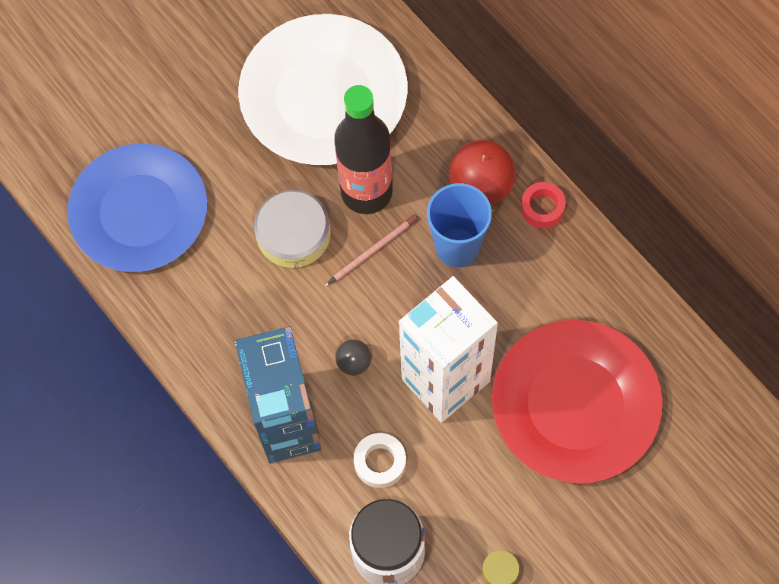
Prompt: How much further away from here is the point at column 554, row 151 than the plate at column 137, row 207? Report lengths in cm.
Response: 44 cm

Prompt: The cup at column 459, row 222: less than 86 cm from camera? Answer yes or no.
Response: no

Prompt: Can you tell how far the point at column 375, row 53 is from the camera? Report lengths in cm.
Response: 187 cm

